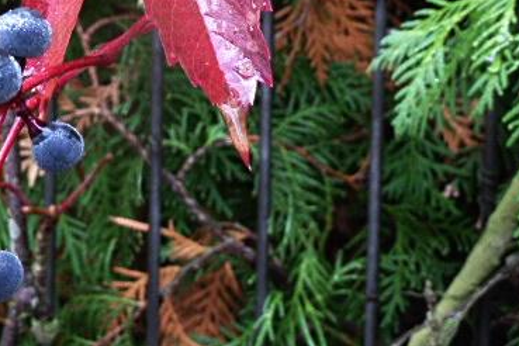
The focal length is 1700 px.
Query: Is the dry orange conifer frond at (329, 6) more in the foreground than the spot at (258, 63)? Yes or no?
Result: No
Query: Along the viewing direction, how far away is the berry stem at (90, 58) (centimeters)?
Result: Around 37.9 centimeters
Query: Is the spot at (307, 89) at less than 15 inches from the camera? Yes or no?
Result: No
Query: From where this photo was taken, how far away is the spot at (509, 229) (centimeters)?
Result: Around 62.1 centimeters
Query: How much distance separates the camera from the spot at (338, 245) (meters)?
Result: Around 0.837 meters
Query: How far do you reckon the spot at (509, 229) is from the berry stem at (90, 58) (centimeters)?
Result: Around 29.5 centimeters
